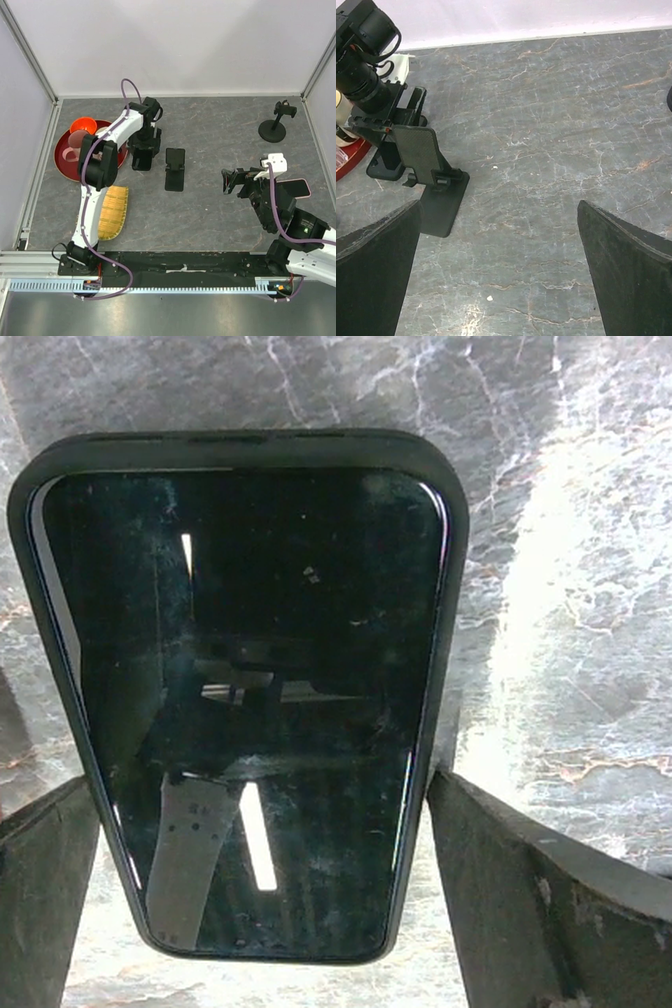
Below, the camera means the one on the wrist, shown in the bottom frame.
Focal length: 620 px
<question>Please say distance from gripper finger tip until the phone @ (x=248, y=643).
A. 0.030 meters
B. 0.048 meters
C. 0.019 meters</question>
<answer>B. 0.048 meters</answer>
